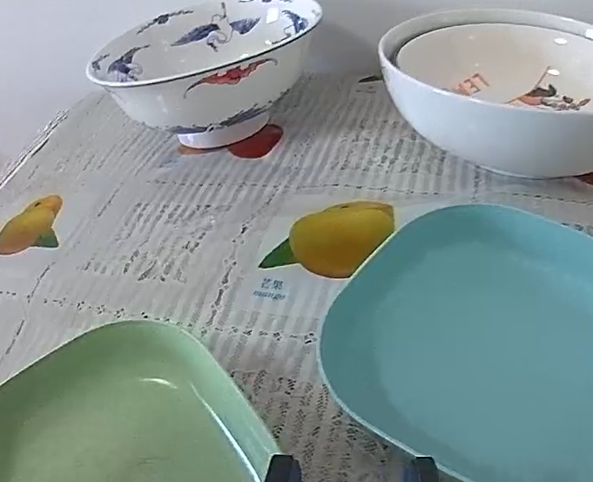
Of the blue square plate at (502, 349) and the blue-patterned footed bowl at (206, 71), which lies nearer to the camera?
blue square plate

what is distance of the spot at pixel (348, 26) to the camera
Report lengths in millimeters.
458

Is the spot at pixel (46, 207) nearer the camera than the spot at pixel (473, 247) is? True or false?
False

Can you tell how far the spot at pixel (413, 228) is from the camera (millimeters)?
257

Where along the depth axis is the spot at pixel (476, 400), counting from the camera (millimeters)?
206

What's the z-distance of the spot at pixel (404, 166) from the camera (millimeters)?
347

what is distance of the spot at pixel (45, 142) to the camera
Report lengths in millimeters.
489

